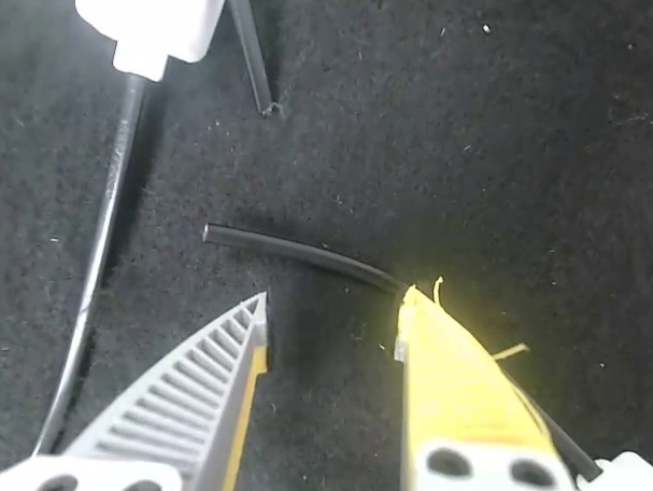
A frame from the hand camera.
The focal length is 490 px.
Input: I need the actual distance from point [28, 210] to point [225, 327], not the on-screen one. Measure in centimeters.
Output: I get 6.6 cm.
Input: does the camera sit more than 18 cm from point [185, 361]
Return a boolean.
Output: False
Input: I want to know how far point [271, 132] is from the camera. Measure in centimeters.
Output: I'd say 13.1 cm.
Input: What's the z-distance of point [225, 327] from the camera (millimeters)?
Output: 112 mm or so.
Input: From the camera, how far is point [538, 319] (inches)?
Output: Its depth is about 5.6 in.
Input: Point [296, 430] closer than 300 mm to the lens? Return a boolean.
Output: True
